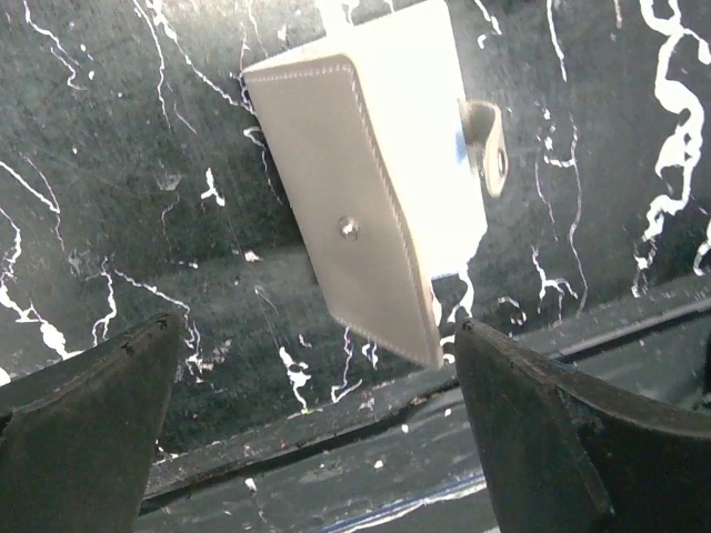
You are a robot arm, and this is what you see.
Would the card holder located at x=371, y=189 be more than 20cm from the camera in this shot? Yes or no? No.
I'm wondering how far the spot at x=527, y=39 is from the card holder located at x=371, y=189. About 12cm.
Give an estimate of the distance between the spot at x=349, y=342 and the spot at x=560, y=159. About 13cm.
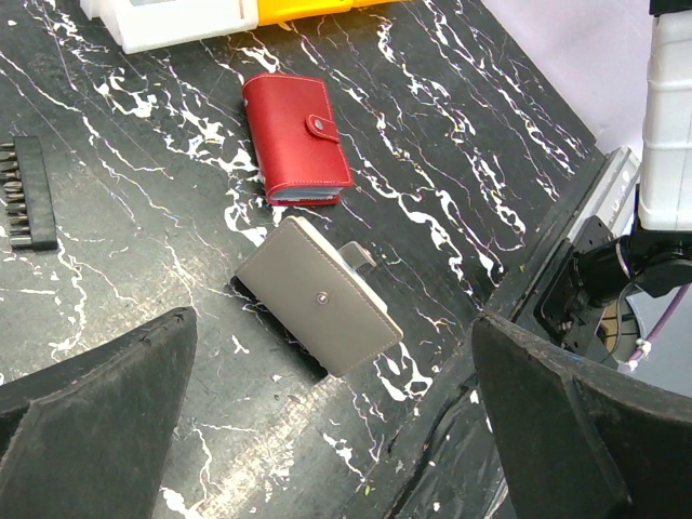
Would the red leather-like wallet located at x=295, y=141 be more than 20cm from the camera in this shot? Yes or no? Yes.
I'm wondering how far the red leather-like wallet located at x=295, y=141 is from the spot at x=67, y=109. About 16cm.
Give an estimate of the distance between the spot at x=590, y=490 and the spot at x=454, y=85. About 54cm.
